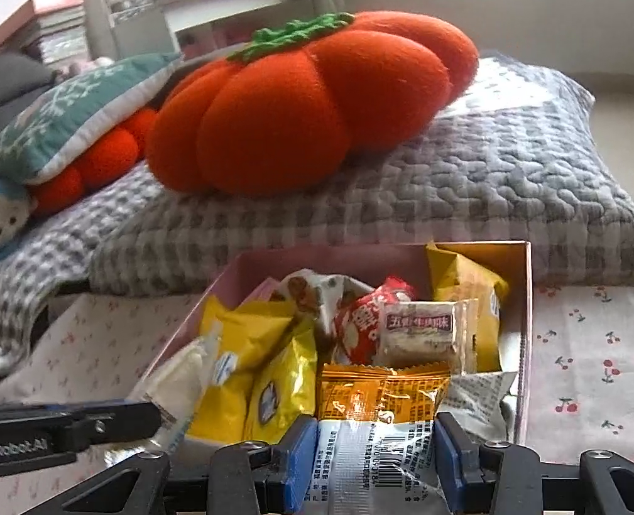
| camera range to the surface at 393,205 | 39.4 cm |
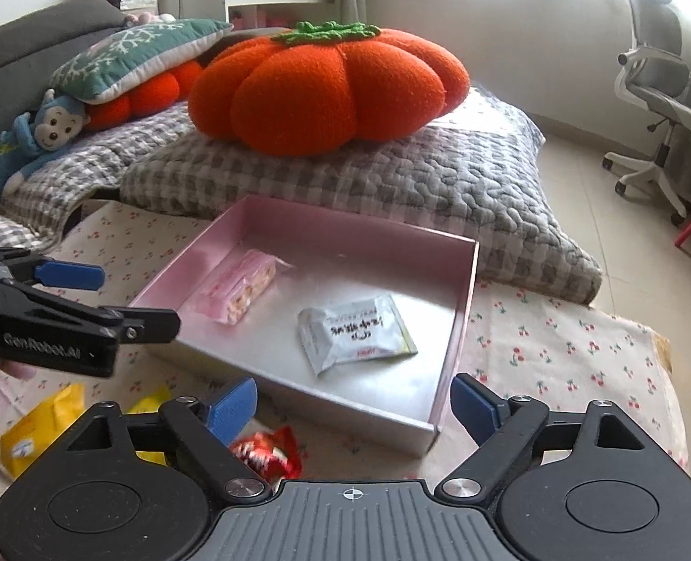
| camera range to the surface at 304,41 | 38.8 cm |
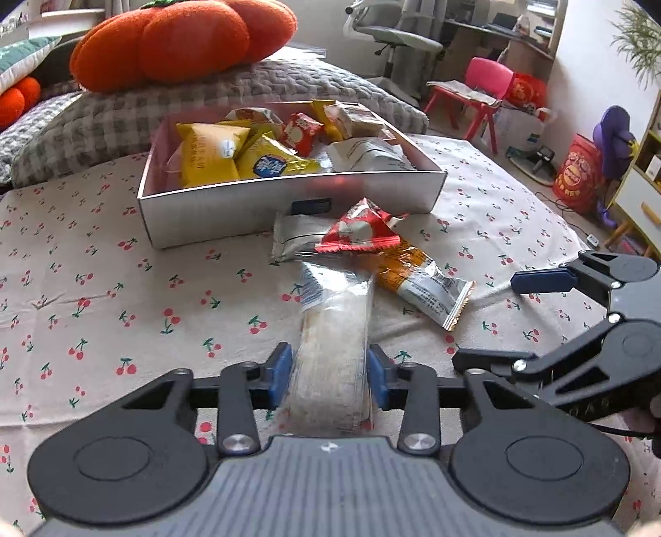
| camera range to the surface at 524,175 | 128.2 cm |
